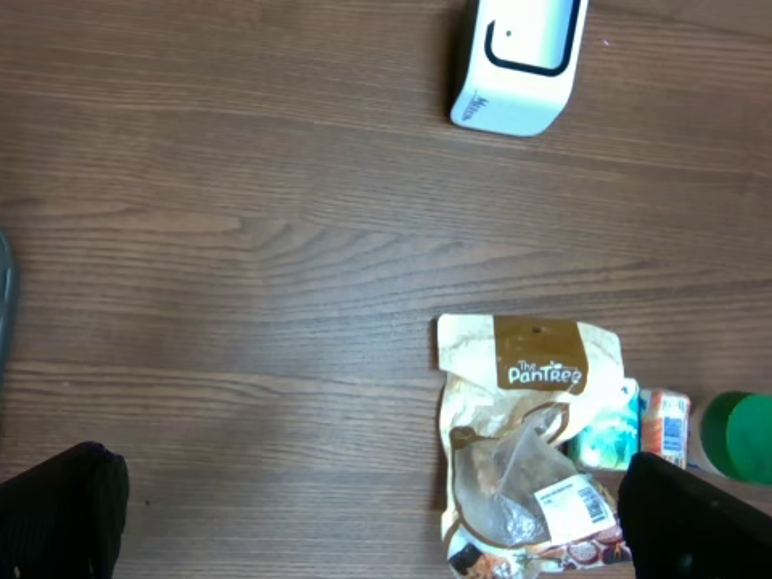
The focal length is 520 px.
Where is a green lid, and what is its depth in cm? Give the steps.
Position in the image: (748, 423)
Edges: (746, 482), (755, 394)
Size in pixels = √((755 − 746)² + (482 − 394)²) = 88 px
Real size ≈ 6.4 cm
Distance from the camera = focal length × real size / size in pixels = 520 × 6.4 / 88 = 37.8 cm
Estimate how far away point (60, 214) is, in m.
0.397
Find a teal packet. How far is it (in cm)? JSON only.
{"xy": [607, 443], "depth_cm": 41.8}
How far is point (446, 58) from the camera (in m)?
0.477
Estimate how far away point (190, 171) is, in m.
0.420
